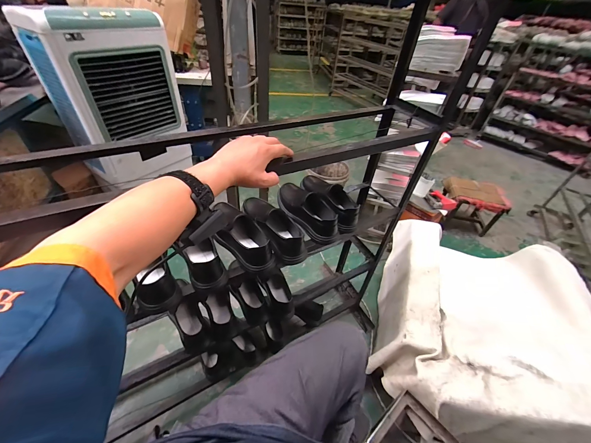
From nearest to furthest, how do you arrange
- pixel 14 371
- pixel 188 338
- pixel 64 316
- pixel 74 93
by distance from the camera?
1. pixel 14 371
2. pixel 64 316
3. pixel 188 338
4. pixel 74 93

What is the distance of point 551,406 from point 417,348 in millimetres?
403

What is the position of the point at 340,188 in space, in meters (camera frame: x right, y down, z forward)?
(0.151, -0.111, 0.853)

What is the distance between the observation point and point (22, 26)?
1.177 metres

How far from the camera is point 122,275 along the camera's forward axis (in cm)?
24.8

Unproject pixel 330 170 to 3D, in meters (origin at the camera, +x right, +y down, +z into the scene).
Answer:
(0.260, -0.383, 1.909)

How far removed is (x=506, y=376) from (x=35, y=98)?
2.516 meters

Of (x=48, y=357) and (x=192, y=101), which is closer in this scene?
(x=48, y=357)

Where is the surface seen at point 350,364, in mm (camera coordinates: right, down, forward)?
(99, 258, 460)

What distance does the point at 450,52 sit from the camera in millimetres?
1052

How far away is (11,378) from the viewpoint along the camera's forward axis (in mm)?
121

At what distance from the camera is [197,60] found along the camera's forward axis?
2.059 m

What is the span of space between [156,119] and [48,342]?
187.4 centimetres

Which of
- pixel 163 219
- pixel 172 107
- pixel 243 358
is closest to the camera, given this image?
pixel 163 219

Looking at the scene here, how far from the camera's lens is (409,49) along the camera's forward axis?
717 mm

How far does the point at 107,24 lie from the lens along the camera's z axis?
127.0 cm

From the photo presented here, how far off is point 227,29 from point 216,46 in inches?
33.69

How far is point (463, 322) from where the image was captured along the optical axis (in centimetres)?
120.4

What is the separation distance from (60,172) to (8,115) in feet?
1.557

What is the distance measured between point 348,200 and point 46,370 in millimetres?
768

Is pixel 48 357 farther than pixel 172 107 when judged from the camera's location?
No

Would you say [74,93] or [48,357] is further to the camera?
[74,93]

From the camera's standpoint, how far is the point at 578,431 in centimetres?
78.3
